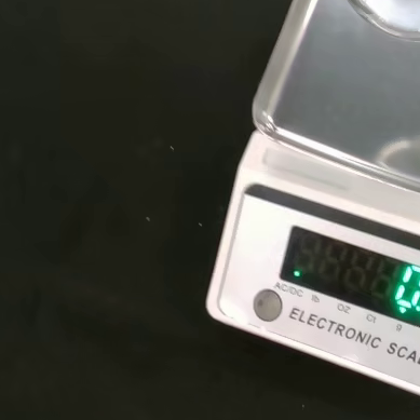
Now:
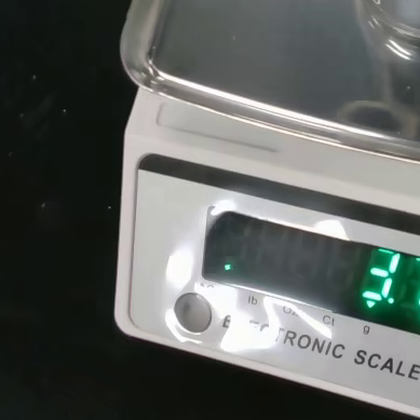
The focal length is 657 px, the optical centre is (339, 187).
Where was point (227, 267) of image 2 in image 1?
[296, 273]
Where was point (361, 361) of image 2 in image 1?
[392, 351]
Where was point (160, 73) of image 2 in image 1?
[276, 128]
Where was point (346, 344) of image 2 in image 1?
[382, 338]
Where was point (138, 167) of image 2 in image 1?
[244, 193]
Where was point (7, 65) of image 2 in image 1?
[127, 108]
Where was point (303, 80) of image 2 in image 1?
[375, 141]
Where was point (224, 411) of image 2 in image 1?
[277, 389]
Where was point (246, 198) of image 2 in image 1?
[320, 221]
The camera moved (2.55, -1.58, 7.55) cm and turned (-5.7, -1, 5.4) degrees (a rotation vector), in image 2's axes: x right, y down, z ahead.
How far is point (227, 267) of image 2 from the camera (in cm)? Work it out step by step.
Match in image 1: (296, 273)
Lens distortion: small
Corrected for the turn = (296, 273) rotated by (5.7, 1, -5.4) degrees = (313, 210)
Disparity in x = 313 - 227 = 86 px
Pixels from centre = 313 - 339 = -26 px
Depth = (focal length * move right - pixels from centre * move ahead) / disparity = (657 * 2.55 - (-26) * 7.55) / 86 = (1675.35 - (-196.3)) / 86 = 1871.65 / 86 = 21.8 cm
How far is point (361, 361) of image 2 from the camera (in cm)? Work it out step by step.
Match in image 1: (392, 351)
Lens distortion: small
Corrected for the turn = (392, 351) rotated by (5.7, 1, -5.4) degrees = (414, 277)
Disparity in y = 277 - 361 = -84 px
Pixels from centre = 277 - 187 = 90 px
Depth = (focal length * move down - pixels from centre * move ahead) / disparity = (657 * (-1.58) - 90 * 7.55) / (-84) = (-1038.06 - 679.5) / (-84) = -1717.56 / (-84) = 20.4 cm
